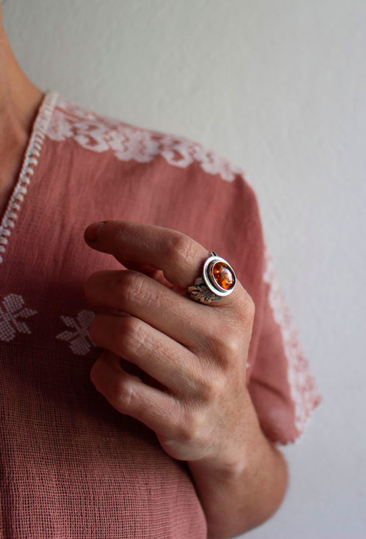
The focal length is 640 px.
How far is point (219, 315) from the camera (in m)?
0.297
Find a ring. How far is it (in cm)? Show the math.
Position in the image: (213, 280)
Edge pixels: (197, 300), (227, 262)
Size in pixels = sqrt((227 - 197)^2 + (300 - 262)^2) = 48 px
Real size ≈ 2.2 cm
Distance from the camera = focal length * real size / size in pixels = 640 * 2.2 / 48 = 29.3 cm
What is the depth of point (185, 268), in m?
0.279
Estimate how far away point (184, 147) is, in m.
0.386
